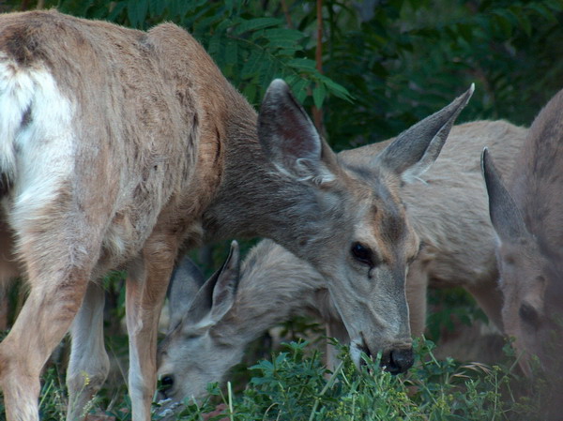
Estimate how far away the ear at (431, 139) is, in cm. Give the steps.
Edge pixels: (378, 163), (474, 90)
Physical size ≈ 19.0 cm
Size in pixels = √((474 - 378)² + (163 - 90)²) = 121 px
Focal length ≈ 4130 px
Distance = focal length × physical size / size in pixels = 4130 × 19.0 / 121 = 648.5 cm
